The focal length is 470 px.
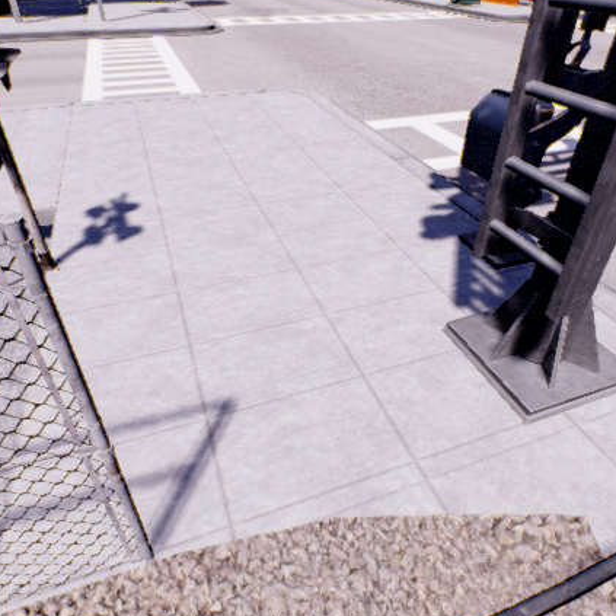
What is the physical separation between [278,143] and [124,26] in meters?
16.1

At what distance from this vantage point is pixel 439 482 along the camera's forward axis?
3.05m

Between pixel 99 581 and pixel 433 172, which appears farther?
pixel 433 172

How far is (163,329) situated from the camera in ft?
13.8

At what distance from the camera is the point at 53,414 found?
11.4 ft

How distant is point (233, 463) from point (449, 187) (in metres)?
5.09

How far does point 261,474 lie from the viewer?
3103mm

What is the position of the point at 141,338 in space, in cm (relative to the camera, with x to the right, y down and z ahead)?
(-145, 26, 412)

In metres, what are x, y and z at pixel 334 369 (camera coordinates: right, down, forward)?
(0.22, 0.49, 3.83)

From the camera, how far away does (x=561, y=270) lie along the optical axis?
2863 mm

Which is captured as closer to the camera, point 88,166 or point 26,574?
point 26,574

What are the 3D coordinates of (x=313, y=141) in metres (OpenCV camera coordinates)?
(0.11, -2.96, 8.12)

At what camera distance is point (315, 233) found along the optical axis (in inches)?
219

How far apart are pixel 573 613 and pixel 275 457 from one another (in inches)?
72.1

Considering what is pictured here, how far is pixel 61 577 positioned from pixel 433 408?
8.29 feet

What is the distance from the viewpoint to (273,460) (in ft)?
10.4

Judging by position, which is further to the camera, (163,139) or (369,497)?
(163,139)

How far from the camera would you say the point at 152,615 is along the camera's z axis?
2449 millimetres

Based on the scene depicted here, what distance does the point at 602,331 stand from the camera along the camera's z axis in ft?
13.8

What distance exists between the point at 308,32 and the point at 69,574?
2244cm

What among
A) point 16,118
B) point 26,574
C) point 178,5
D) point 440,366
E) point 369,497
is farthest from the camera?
point 178,5

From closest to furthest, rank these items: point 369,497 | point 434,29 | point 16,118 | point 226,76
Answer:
point 369,497
point 16,118
point 226,76
point 434,29

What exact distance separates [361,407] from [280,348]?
896mm
